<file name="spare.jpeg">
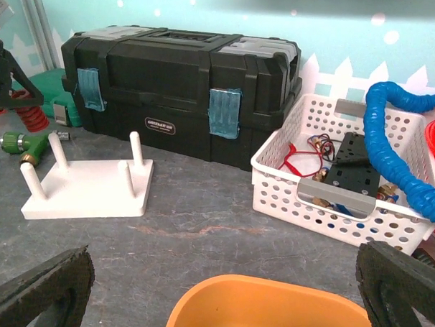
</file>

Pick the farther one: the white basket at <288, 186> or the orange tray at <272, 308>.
The white basket

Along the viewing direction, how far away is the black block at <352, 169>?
41.6 cm

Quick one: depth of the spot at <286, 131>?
45.6 cm

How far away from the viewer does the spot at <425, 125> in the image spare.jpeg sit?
40.8 cm

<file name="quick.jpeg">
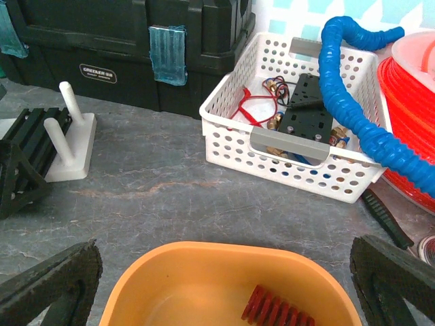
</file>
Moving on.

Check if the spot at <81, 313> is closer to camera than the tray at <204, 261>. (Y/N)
Y

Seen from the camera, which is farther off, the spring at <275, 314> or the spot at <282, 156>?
The spot at <282, 156>

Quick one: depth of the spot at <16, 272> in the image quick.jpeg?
23.7 cm

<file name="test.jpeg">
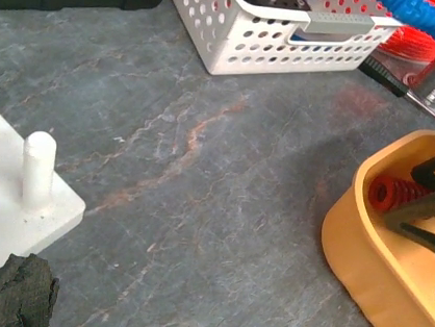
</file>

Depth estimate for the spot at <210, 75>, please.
37.2 cm

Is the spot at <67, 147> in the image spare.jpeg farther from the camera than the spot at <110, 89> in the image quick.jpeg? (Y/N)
Y

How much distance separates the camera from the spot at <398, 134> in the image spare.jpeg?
49.1 cm

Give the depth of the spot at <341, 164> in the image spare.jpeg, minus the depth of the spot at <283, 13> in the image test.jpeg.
10.3 cm

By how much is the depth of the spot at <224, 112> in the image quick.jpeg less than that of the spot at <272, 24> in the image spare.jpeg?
13.9 cm

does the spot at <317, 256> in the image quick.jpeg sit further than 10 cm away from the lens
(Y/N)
Y

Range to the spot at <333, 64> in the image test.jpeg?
42.6 cm

